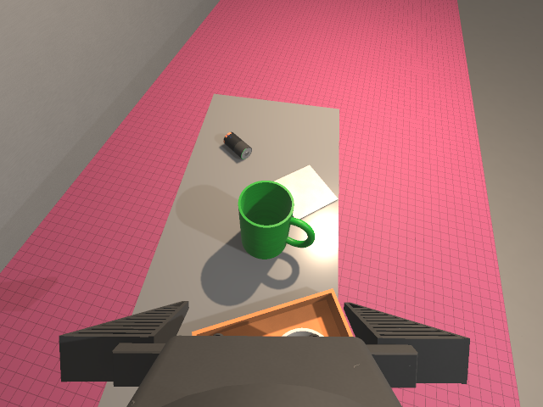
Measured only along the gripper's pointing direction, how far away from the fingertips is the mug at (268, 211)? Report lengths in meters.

0.291 m

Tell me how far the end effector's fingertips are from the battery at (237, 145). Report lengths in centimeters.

39.7 cm

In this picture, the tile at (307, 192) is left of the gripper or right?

Right

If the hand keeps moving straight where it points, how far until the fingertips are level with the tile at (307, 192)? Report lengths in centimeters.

34.3 cm

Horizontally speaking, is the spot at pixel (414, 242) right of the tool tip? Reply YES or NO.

YES

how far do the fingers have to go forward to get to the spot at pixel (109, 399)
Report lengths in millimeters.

163 mm

